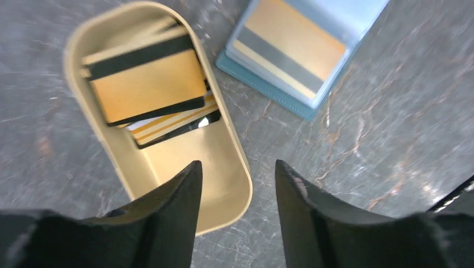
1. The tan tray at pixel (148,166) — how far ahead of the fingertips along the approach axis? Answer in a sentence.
It's 4.7 cm.
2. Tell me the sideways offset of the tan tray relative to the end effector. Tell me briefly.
8.8 cm left or so.
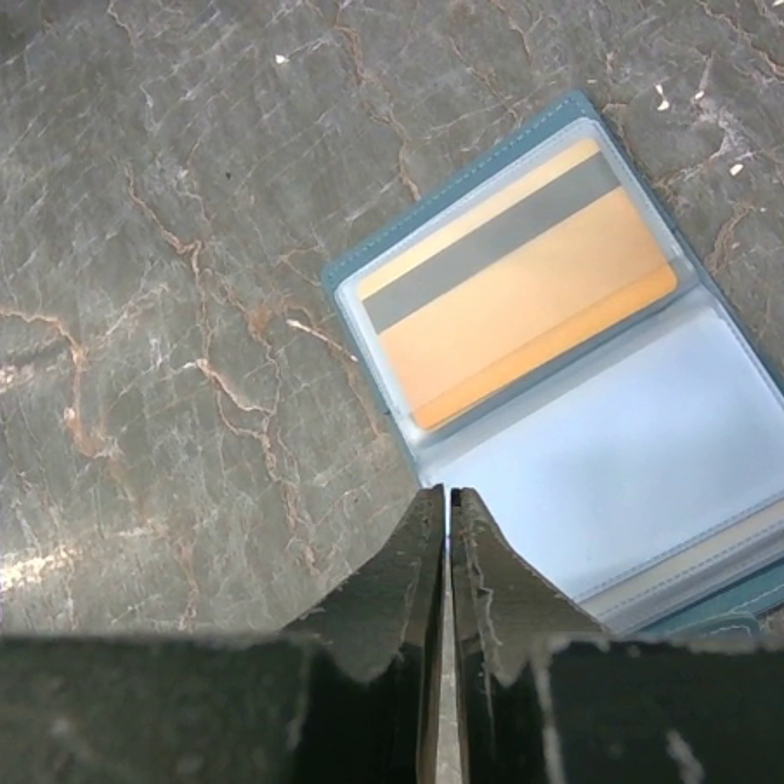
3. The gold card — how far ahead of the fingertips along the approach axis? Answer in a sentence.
It's 9.0 cm.
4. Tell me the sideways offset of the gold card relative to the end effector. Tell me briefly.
2.7 cm right or so.
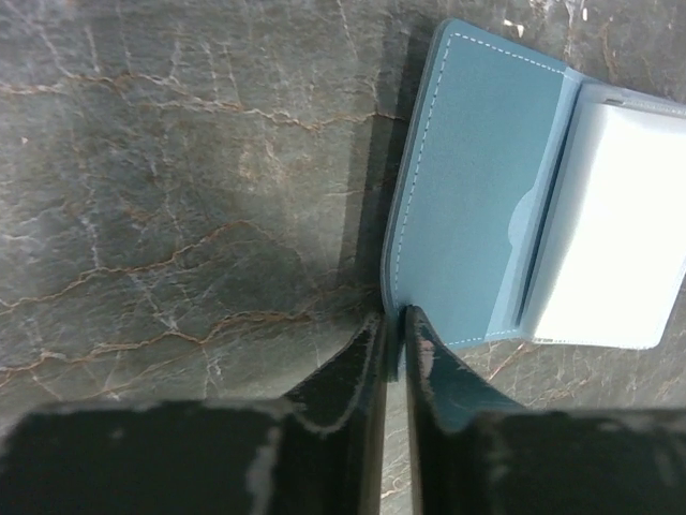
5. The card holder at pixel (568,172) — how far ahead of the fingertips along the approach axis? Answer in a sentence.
It's 4.7 cm.
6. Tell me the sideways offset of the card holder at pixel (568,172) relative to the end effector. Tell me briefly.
6.2 cm right or so.
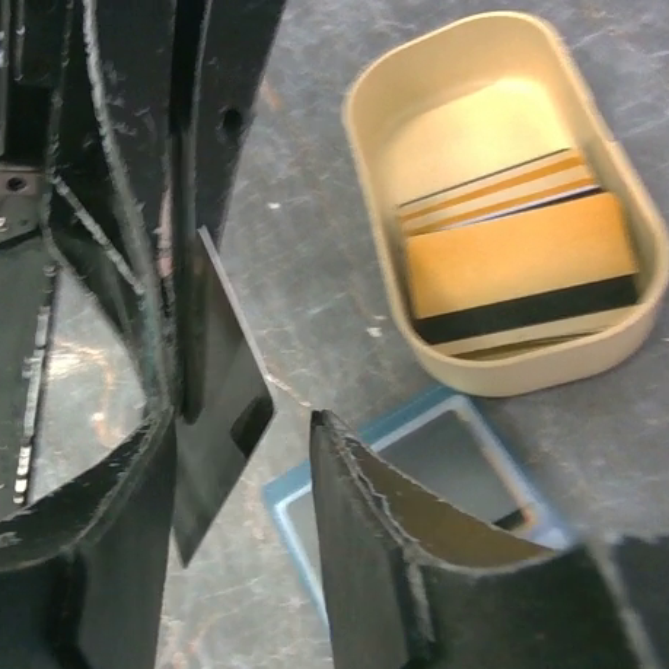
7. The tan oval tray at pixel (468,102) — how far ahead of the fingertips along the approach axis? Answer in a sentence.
It's 23.7 cm.
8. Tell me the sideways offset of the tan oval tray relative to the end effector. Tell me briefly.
12.0 cm right or so.
